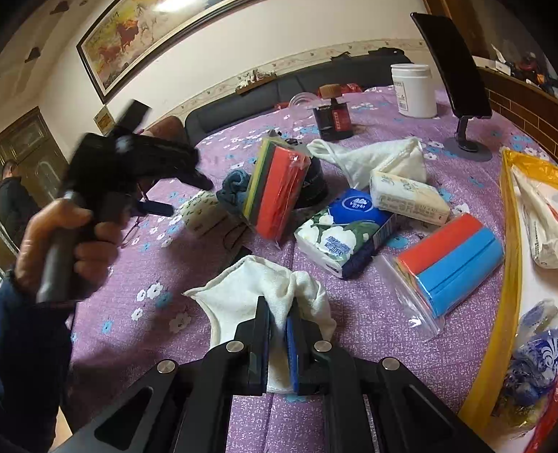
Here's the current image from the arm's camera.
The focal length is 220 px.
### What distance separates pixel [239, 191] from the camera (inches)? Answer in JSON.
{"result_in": 9.3}

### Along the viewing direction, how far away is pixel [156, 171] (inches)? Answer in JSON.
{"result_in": 7.3}

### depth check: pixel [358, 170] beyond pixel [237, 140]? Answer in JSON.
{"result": false}

